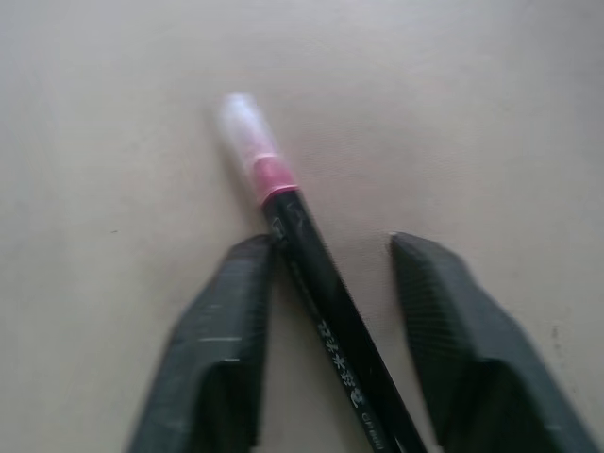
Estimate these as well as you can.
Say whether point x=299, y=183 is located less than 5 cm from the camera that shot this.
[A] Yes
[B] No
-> B
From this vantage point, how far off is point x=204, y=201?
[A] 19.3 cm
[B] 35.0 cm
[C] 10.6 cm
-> C
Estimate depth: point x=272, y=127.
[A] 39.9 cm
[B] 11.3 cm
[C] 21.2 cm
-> B
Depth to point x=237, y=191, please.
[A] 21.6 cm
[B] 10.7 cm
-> B
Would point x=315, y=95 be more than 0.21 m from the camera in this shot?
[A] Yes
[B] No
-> B
